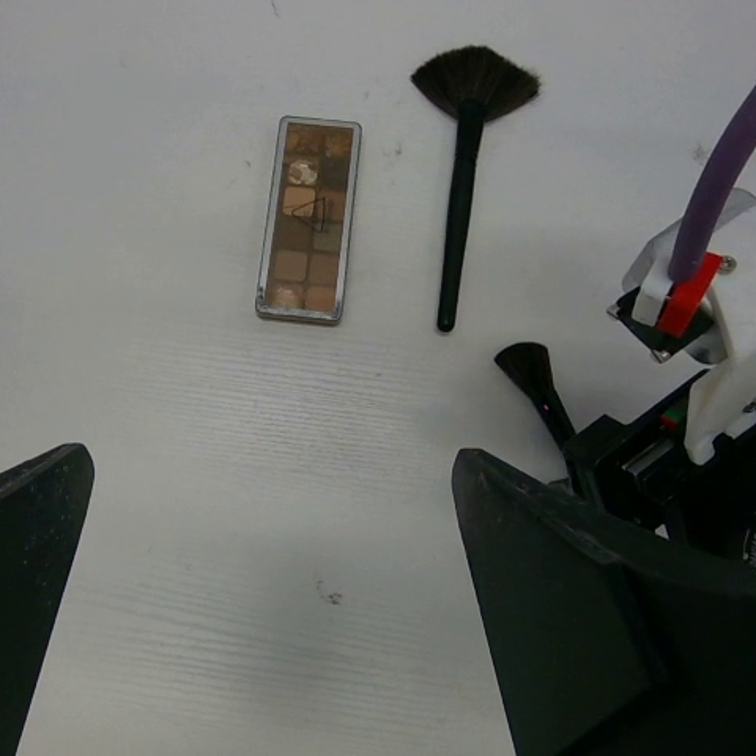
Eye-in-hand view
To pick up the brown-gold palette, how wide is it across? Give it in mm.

Close to 51 mm.

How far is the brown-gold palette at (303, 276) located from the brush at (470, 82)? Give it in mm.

About 166 mm, straight-line.

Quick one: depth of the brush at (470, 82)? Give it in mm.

Roughly 386 mm.

